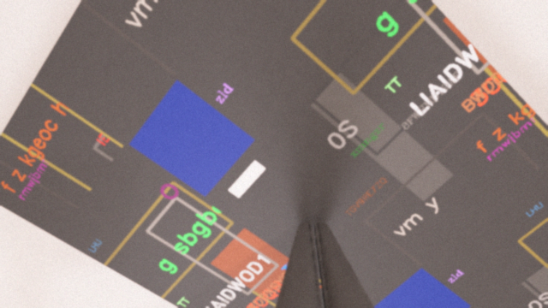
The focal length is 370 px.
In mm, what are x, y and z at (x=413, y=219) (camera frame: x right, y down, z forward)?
(52, 24, 137)

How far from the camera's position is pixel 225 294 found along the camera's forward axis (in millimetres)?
149

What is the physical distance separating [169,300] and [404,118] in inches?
4.50

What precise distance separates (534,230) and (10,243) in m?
0.22

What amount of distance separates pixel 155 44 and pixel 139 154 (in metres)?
0.04

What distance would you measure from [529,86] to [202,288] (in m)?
0.15

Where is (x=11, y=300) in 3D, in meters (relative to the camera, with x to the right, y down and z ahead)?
(-0.124, 0.069, 0.173)

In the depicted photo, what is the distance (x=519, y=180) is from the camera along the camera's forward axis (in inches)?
5.16

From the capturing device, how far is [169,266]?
143 millimetres

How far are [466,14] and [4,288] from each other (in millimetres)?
226

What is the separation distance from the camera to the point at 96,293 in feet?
0.57

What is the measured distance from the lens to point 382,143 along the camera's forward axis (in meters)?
0.12

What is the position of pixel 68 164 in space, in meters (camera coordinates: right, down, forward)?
(-0.070, 0.003, 0.125)

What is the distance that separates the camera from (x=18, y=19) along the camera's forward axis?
0.413 ft

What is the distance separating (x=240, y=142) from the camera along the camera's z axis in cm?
12.3

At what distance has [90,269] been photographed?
0.549 feet

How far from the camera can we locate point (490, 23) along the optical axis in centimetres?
12.9
